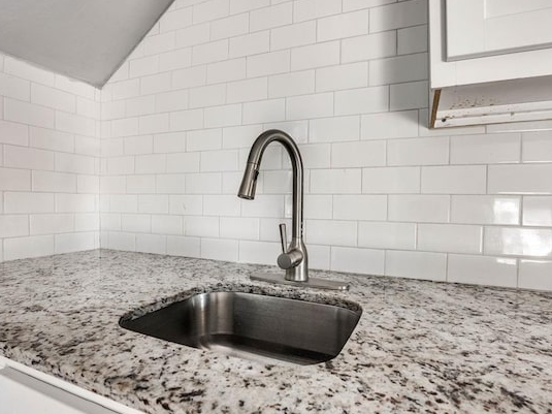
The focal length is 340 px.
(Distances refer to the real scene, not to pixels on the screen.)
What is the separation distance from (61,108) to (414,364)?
1613mm

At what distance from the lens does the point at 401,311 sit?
70 cm

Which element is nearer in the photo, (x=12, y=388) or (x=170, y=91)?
(x=12, y=388)

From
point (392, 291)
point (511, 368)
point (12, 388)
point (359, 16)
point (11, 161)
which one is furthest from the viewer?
point (11, 161)

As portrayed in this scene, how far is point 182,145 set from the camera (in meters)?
1.39

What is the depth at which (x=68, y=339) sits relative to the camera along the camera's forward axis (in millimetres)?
572

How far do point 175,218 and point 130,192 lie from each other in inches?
11.2

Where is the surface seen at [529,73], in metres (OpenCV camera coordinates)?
(0.47, -0.25, 0.61)

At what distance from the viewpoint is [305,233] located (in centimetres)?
114

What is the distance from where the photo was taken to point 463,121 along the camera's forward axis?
2.95 ft

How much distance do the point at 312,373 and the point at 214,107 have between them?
1.10 m

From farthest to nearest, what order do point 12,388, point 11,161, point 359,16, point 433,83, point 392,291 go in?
point 11,161 → point 359,16 → point 392,291 → point 433,83 → point 12,388

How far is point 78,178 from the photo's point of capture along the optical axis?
1537 millimetres

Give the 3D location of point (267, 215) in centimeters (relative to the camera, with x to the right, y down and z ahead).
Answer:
(-3, 3, 121)

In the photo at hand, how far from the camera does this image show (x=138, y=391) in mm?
420

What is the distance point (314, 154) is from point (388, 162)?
0.80ft

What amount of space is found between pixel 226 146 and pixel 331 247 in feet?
1.80

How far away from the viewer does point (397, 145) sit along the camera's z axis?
1.01 meters

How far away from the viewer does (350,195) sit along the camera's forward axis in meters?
1.07

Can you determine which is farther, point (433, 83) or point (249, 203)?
point (249, 203)

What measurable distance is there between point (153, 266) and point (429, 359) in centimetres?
95

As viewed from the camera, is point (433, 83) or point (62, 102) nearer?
point (433, 83)

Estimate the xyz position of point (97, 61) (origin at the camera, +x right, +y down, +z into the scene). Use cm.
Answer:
(-76, -62, 149)
